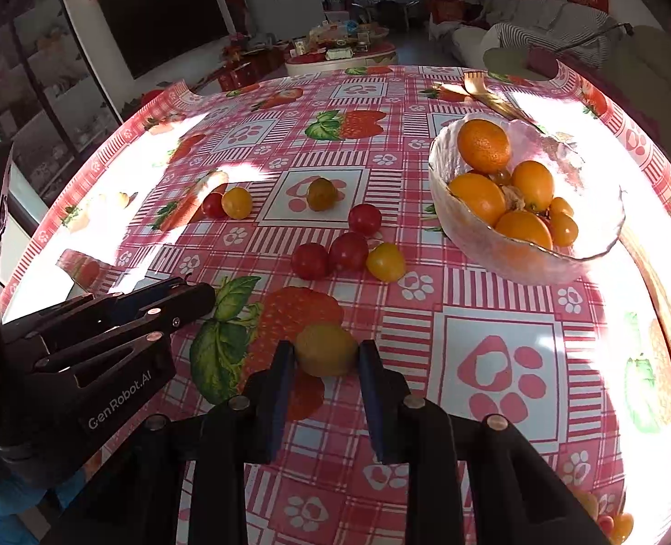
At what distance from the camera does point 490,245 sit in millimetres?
110

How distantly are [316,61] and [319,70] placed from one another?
0.074 metres

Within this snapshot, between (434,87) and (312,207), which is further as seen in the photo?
(434,87)

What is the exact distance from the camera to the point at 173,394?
0.421 feet

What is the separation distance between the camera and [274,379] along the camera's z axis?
8.9 centimetres

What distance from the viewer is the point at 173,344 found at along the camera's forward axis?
148 mm

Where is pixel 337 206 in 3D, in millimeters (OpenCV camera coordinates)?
(2, -46, 191)

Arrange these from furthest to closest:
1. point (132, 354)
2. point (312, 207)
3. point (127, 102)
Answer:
point (127, 102) > point (312, 207) > point (132, 354)

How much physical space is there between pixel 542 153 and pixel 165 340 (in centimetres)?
25.2

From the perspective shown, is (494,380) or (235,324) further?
(235,324)

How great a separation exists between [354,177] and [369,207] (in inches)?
2.38

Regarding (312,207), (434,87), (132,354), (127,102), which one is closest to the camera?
(132,354)

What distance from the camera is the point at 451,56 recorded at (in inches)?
80.34

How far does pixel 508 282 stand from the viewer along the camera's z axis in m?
0.135

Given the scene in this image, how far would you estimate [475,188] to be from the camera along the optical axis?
0.433 feet

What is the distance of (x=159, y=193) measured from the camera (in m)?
0.265

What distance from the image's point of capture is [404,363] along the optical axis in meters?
0.122

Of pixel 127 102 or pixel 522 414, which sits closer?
pixel 522 414

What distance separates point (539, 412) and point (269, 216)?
20.7cm

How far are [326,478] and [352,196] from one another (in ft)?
0.567

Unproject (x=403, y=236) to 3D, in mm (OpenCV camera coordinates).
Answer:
(41, -22, 166)

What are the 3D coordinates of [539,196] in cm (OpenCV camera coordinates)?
(12.7, -4.8, 13.6)

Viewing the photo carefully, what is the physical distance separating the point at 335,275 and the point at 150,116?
1.748ft
